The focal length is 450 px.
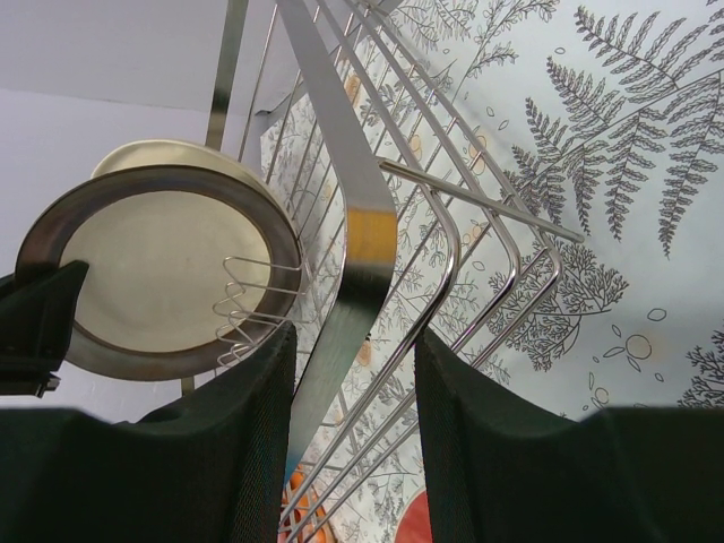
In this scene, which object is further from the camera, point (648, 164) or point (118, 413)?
point (118, 413)

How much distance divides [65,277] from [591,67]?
1.202 ft

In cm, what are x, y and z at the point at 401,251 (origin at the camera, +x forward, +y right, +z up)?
(29.6, 2.6, 1.6)

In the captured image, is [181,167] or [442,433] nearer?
[442,433]

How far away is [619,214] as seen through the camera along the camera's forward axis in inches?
6.41

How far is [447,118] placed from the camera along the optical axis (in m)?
0.248

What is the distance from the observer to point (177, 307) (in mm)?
405

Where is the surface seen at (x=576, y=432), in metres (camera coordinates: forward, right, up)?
(0.039, 0.019, -0.014)

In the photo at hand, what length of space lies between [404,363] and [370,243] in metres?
0.208

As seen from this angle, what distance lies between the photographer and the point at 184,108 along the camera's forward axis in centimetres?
58.5

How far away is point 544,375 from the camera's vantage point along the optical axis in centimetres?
19.6

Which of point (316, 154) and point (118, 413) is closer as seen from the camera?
point (316, 154)

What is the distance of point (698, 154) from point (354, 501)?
1.144 ft

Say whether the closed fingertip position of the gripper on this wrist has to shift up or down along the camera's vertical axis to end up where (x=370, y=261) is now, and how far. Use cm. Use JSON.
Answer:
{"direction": "up", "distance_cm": 2.2}

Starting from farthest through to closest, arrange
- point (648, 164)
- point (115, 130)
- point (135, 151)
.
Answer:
point (115, 130) → point (135, 151) → point (648, 164)

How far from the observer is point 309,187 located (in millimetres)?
438

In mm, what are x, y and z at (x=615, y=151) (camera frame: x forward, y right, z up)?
(163, 94, 47)

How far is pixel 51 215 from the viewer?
0.312 m

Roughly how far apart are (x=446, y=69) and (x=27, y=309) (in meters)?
0.327

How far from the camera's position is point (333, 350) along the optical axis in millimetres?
118

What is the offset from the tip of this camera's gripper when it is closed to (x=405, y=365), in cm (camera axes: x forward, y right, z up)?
(14.8, 3.0, -4.1)

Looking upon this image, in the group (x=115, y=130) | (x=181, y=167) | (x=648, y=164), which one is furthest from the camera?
(x=115, y=130)

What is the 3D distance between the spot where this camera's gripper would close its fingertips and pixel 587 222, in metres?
0.102

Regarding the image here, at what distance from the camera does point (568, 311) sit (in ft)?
0.604

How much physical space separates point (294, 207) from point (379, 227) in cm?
38.8

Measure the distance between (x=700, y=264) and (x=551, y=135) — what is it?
0.079 metres

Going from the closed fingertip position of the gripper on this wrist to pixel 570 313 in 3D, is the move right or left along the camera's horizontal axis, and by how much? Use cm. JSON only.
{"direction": "right", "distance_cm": 8.8}
